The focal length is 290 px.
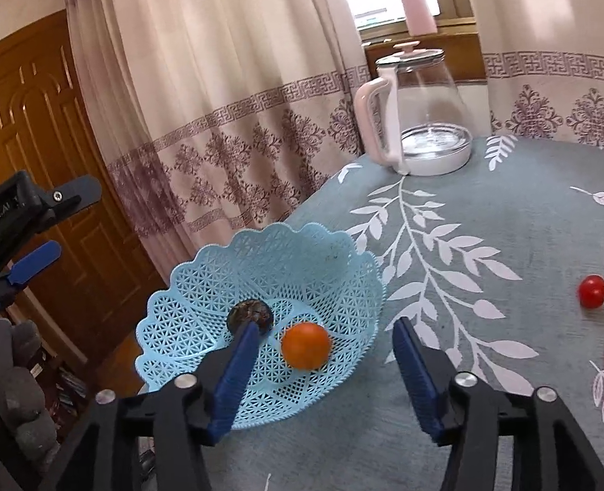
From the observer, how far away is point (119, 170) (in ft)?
4.058

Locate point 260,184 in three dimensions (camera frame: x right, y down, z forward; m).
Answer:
(-0.130, -0.187, 0.876)

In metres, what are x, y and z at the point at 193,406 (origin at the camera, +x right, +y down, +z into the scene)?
(-0.030, 0.043, 0.066)

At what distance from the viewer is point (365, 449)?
0.501ft

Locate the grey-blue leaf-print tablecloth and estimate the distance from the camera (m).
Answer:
(469,231), 0.281 m

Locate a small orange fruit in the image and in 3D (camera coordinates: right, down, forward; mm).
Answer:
[305,346], at (2, 75, 207)

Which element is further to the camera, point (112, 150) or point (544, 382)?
point (112, 150)

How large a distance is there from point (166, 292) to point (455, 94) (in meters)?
0.490

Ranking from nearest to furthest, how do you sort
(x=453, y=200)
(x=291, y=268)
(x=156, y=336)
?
1. (x=156, y=336)
2. (x=291, y=268)
3. (x=453, y=200)

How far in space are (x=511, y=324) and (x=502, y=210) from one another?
0.165 metres

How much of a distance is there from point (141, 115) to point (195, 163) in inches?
16.52

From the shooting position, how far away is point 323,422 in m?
0.180

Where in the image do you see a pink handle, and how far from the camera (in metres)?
(369, 124), 0.375 metres

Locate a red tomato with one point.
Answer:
(593, 291)

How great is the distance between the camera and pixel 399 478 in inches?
5.04

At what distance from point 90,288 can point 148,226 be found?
0.578 metres

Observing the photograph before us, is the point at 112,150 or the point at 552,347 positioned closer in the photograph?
the point at 552,347

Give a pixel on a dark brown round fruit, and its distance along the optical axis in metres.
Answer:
(250,314), 0.255 metres

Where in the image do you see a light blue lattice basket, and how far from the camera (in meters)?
(328,259), 0.280 meters

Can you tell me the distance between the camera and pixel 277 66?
2.061 feet

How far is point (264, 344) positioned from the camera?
252 mm

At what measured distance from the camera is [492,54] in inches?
13.89

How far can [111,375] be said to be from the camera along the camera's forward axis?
1334 millimetres
